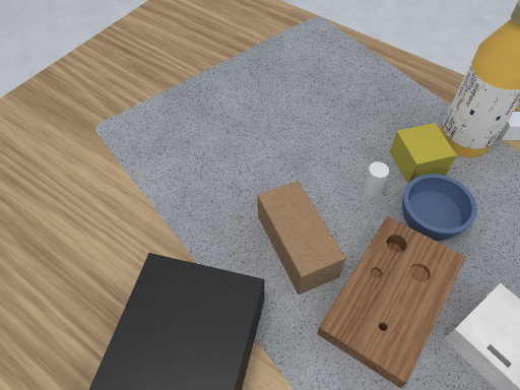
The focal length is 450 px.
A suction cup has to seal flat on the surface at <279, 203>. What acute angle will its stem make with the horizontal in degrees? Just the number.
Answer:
90
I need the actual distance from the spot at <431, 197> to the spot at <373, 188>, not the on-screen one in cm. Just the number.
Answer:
6
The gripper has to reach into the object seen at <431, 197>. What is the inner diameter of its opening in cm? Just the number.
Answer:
6
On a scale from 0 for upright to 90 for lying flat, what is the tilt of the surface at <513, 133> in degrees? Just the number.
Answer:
0
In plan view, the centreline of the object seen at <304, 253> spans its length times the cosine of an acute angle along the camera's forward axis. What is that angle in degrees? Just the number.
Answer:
23
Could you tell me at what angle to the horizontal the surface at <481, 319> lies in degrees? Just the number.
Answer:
0
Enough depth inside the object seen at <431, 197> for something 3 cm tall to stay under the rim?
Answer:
No.
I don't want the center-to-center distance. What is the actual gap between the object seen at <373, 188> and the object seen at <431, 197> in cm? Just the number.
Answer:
2
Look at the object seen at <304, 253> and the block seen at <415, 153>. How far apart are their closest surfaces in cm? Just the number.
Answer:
11
